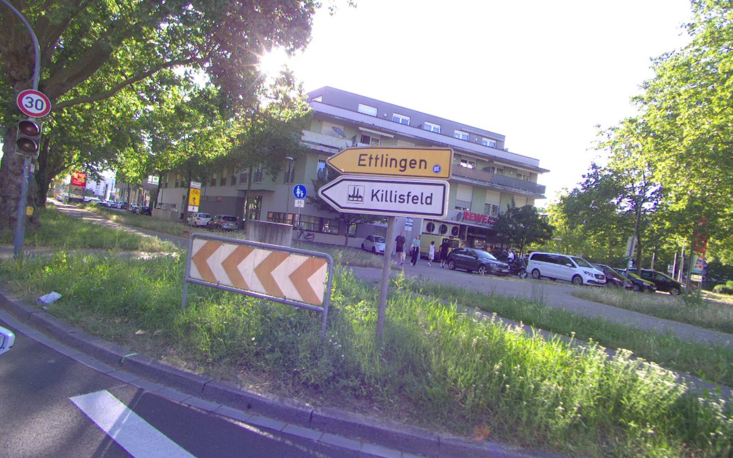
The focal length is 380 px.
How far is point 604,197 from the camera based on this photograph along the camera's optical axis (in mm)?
26797

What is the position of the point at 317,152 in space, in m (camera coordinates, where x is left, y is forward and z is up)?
(4.50, 33.28, 7.39)

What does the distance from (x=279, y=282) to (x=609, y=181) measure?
29291mm

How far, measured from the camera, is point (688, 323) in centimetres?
1199

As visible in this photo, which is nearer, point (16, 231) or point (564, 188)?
point (16, 231)

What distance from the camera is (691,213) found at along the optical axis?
875 inches

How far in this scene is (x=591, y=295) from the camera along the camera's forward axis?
604 inches

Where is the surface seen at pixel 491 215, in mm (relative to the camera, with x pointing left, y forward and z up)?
(-13828, 42075, 2568)

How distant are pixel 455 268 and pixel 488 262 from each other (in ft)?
8.73

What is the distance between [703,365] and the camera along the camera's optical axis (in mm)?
5803

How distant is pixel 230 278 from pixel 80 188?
8173cm

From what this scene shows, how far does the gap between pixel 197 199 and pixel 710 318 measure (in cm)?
2267

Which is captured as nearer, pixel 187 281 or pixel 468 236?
pixel 468 236

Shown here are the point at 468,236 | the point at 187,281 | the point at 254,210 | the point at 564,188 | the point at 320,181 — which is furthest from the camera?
the point at 564,188

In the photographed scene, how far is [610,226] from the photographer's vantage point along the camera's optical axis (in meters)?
27.9

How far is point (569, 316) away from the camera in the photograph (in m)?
7.99

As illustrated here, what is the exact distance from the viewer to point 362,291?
273 inches

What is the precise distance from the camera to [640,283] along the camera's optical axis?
2587 centimetres

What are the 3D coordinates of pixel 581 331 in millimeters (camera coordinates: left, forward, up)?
(-4105, 7238, -1705)

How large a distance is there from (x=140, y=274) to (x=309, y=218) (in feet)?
92.6

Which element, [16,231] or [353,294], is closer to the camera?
[353,294]

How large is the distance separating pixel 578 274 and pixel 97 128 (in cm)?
2730

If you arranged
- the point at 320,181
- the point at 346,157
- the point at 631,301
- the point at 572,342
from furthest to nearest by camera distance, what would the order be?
1. the point at 320,181
2. the point at 346,157
3. the point at 631,301
4. the point at 572,342
